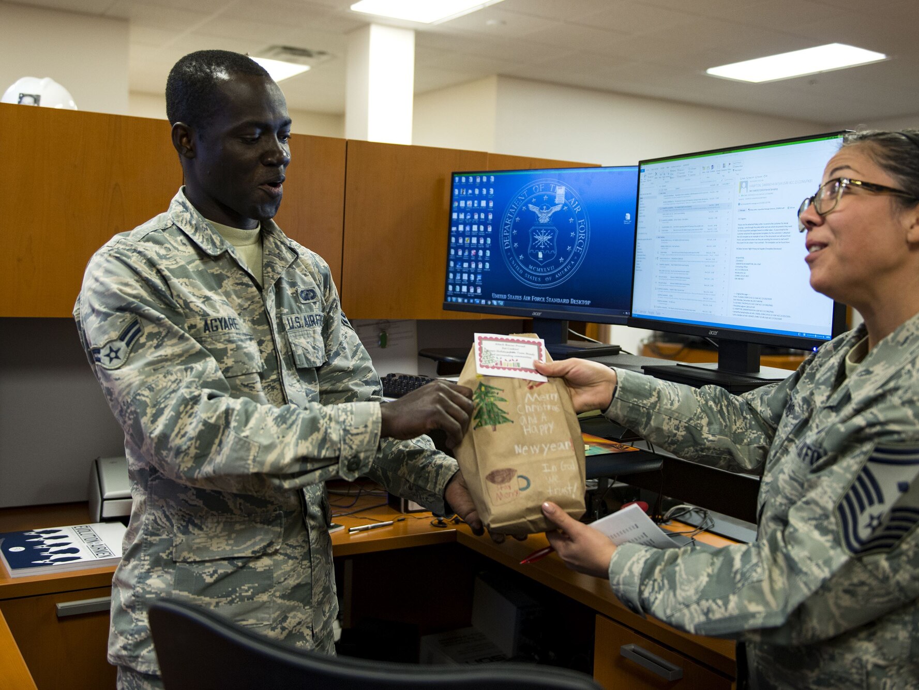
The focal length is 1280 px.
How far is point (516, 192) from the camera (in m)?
2.46
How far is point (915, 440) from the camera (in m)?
1.35
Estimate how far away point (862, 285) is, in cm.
149.8
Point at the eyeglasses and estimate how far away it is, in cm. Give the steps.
Position in the image: (837, 192)
Edges: (797, 208), (917, 197)
Size in pixels = √((917 − 797)² + (208 − 197)²) = 121 px
Real size ≈ 14.3 cm
Depth = focal length × real size / size in pixels = 1280 × 14.3 / 121 = 151.3 cm
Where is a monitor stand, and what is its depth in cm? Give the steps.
Position in the image: (725, 370)
Edges: (643, 372), (791, 371)
Size in pixels = √((791 − 643)² + (372 − 371)²) = 148 px
Real size ≈ 24.4 cm
Depth = focal length × real size / size in pixels = 1280 × 24.4 / 148 = 211.0 cm
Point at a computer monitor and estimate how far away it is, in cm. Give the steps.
Position in the image: (732, 252)
Edges: (728, 148), (730, 388)
Size in pixels = √((730 − 728)² + (388 − 148)²) = 240 px
Real size ≈ 38.8 cm
Depth = focal length × real size / size in pixels = 1280 × 38.8 / 240 = 206.9 cm
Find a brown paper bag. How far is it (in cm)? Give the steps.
Position in the image: (521, 450)
Edges: (523, 334), (536, 530)
Size in pixels = √((536 − 523)² + (530 − 334)²) = 196 px
Real size ≈ 25.3 cm
Depth = focal length × real size / size in pixels = 1280 × 25.3 / 196 = 165.2 cm
